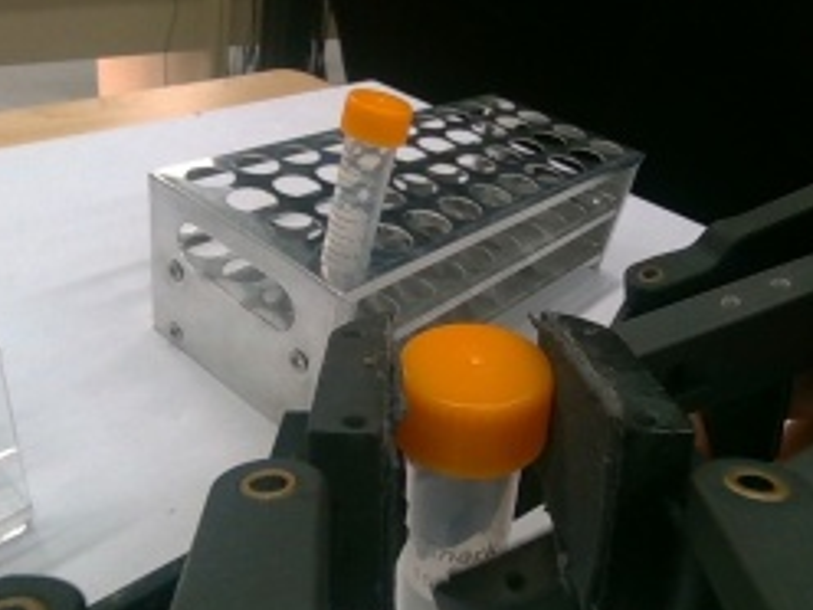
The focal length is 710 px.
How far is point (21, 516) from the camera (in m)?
0.219
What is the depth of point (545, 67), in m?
1.183
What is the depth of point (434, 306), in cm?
28.6
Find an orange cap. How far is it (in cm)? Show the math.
Location: (476, 372)
Edge pixels: (409, 398), (550, 404)
Apparent size = √((550 - 409)² + (404 - 398)²) = 141 px
Actual size ≈ 1.7 cm
Distance = focal length × actual size / apparent size = 710 × 1.7 / 141 = 8.6 cm
